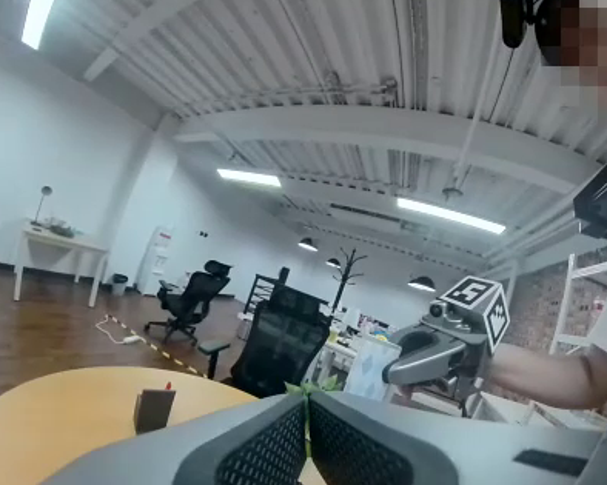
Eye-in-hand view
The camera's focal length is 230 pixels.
the spot at column 256, row 265 z-depth	600 cm.
the spot at column 124, row 365 depth value	155 cm.
larger camera distance the spot at column 421, row 196 or the spot at column 130, row 359	The spot at column 421, row 196.
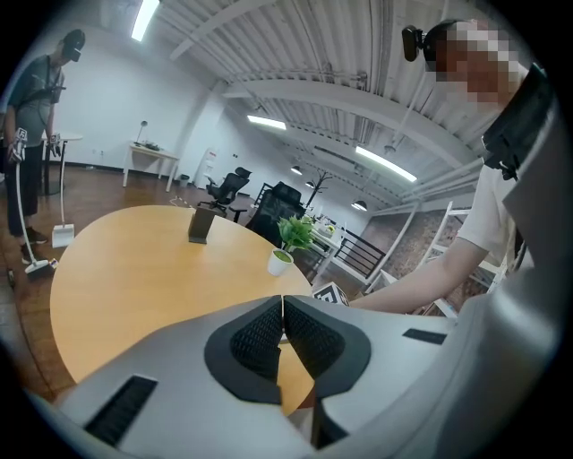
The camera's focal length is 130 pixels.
the spot at column 292, row 126 z-depth	368 cm.
the spot at column 322, row 132 depth value	320 cm.
larger camera distance the spot at column 295, row 192 or the spot at column 405, row 183	The spot at column 405, row 183.
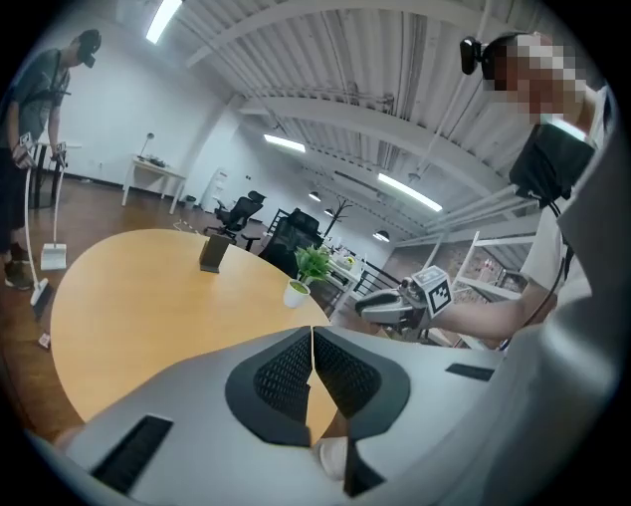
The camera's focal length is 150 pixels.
the spot at column 353, row 274 z-depth	226 cm.
the spot at column 280, row 317 depth value	56 cm.
larger camera distance the spot at column 200, row 224 or the spot at column 212, row 278	The spot at column 200, row 224.
